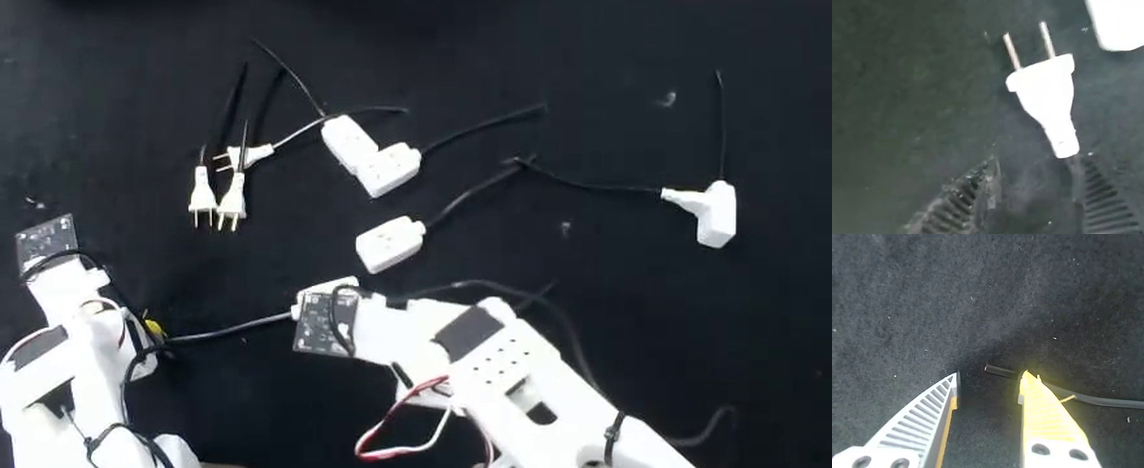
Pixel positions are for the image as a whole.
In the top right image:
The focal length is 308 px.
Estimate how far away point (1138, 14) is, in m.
0.098
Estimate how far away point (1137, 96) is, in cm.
12.8
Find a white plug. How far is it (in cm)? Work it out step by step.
Location: (1043, 91)
Opposite edges: (1014, 92), (1073, 88)
Apparent size = √((1073 - 1014)² + (92 - 88)²) = 59 px
Real size ≈ 2.2 cm
Depth = focal length · real size / apparent size = 308 · 2.2 / 59 = 11.5 cm
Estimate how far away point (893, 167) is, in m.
0.125
